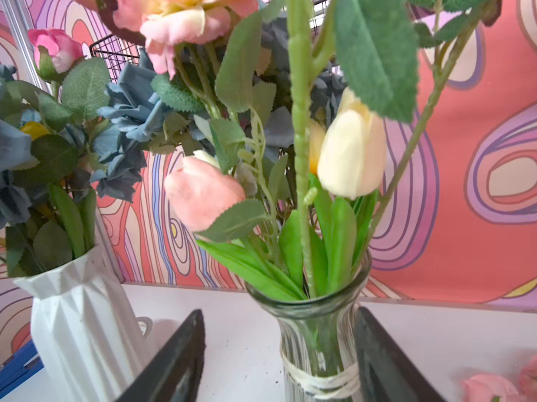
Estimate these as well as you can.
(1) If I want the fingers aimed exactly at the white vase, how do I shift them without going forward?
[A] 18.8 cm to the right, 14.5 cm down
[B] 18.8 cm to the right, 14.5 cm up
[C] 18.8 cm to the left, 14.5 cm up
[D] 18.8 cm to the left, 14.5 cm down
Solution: D
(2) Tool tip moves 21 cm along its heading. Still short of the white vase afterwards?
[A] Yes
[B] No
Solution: B
